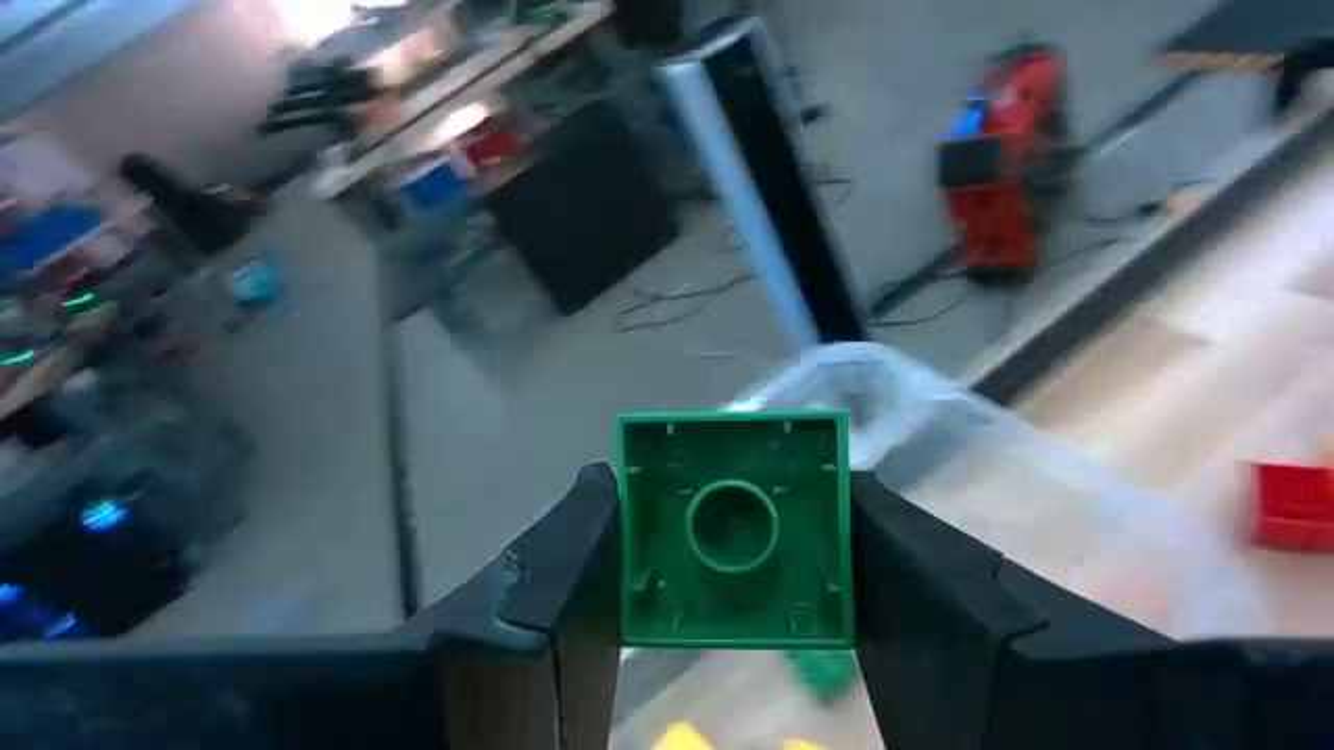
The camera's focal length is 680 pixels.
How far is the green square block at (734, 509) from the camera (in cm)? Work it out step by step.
Actual size ≈ 3.3 cm
Edges: (733, 412), (736, 648)
Apparent size = √((736 - 733)² + (648 - 412)²) = 236 px
Distance = focal length · actual size / apparent size = 680 · 3.3 / 236 = 9.5 cm
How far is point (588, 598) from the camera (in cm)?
7.0
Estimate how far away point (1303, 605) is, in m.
0.283
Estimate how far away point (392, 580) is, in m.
1.966
